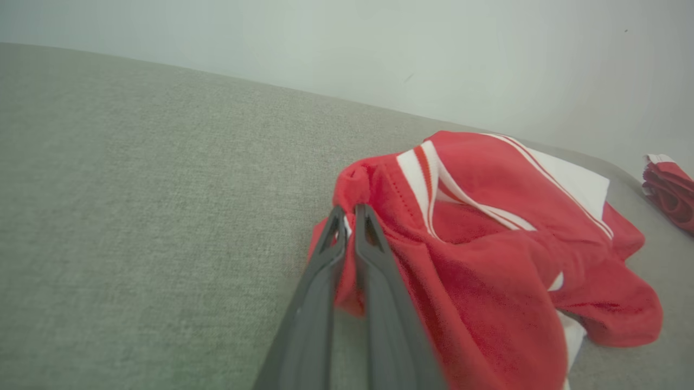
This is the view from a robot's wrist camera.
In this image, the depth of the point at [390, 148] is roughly 25.4 cm.
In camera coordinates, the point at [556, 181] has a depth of 18.7 cm.
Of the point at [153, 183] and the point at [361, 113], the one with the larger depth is the point at [361, 113].
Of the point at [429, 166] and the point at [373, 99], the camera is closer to the point at [429, 166].
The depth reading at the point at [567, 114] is 56.9 cm.
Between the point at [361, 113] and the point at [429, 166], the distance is 19.5 cm.
